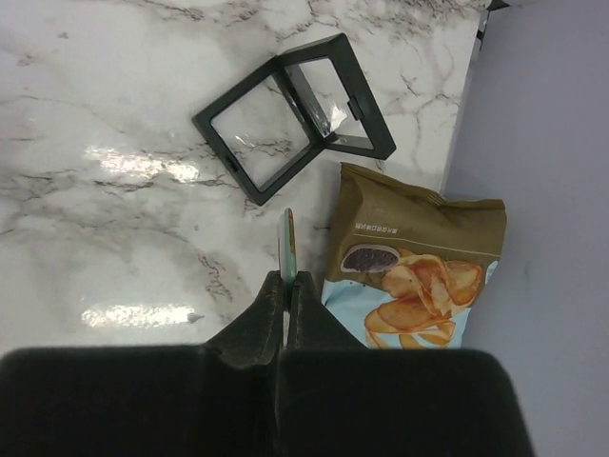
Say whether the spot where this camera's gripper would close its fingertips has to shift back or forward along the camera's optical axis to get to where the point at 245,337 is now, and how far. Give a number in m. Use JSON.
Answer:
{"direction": "back", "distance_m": 0.067}

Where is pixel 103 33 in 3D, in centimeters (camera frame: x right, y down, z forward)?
(-10.5, -10.1, 19.0)

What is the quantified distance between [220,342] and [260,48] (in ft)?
0.69

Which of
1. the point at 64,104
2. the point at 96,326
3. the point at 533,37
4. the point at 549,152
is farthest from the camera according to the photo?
the point at 533,37

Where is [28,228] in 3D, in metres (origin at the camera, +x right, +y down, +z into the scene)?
(-0.143, -0.001, 0.189)

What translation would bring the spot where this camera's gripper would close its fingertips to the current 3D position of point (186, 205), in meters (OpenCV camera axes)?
(-0.069, -0.035, 0.083)

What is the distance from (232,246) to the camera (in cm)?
25.5

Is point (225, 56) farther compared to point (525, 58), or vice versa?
point (525, 58)

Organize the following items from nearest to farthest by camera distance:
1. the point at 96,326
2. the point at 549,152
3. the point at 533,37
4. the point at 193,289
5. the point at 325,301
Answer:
the point at 96,326, the point at 193,289, the point at 325,301, the point at 549,152, the point at 533,37

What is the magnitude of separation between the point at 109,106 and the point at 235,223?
0.10m

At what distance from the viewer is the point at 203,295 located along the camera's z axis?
0.820ft

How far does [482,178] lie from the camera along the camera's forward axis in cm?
38.4

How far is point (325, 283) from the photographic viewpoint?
275mm

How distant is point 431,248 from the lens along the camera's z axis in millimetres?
286

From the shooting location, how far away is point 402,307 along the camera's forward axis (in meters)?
0.30

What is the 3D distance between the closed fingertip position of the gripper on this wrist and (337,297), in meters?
0.14

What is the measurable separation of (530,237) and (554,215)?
0.090 ft

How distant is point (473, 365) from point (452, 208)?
288mm

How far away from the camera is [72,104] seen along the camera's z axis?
0.620 ft

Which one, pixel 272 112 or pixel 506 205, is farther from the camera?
pixel 506 205

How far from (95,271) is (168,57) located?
128 mm

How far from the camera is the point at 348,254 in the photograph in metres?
0.27

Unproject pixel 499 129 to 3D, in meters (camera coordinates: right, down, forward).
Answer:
(0.194, -0.102, 0.375)

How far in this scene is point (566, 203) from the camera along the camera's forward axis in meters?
0.32

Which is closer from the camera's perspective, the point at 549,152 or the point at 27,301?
the point at 27,301

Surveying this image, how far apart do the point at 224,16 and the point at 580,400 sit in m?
0.39

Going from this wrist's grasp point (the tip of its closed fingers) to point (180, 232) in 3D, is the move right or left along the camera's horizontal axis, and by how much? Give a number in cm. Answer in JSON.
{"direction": "left", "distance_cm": 7.3}
